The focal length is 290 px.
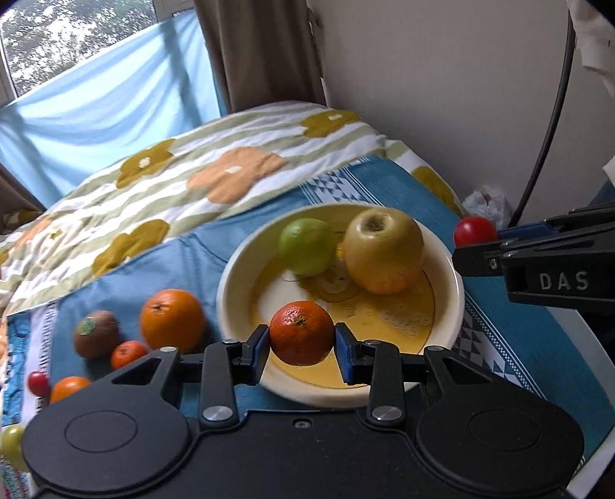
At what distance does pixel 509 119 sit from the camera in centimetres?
53.3

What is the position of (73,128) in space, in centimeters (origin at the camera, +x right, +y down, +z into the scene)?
(-120.0, -72.5, 100.8)

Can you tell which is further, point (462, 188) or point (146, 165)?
point (146, 165)

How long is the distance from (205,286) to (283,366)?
0.128 m

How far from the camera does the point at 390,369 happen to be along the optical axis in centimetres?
8.5

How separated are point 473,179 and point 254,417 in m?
0.950

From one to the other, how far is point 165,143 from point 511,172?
1251mm

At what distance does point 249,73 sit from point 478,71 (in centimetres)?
104.3

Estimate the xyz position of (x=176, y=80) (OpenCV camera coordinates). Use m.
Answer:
(-0.654, -0.964, 1.153)

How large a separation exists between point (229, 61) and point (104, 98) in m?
0.680

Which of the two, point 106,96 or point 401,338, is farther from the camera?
point 106,96

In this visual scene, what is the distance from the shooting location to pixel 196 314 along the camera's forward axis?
23.0cm

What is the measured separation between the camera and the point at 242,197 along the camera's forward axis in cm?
73.8

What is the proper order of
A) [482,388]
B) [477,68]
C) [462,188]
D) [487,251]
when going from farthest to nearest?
1. [462,188]
2. [477,68]
3. [487,251]
4. [482,388]

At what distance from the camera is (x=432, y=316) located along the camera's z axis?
22.2 cm

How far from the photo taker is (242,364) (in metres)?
0.103

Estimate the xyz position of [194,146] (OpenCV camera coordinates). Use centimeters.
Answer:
(-41.1, -45.7, 97.0)

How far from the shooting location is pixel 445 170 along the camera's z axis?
0.864 metres

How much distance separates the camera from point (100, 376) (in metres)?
0.227

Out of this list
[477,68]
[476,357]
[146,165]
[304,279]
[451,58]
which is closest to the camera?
[476,357]

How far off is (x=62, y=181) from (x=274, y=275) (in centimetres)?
164.7

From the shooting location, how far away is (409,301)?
23.7 centimetres

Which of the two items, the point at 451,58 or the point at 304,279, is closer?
the point at 304,279
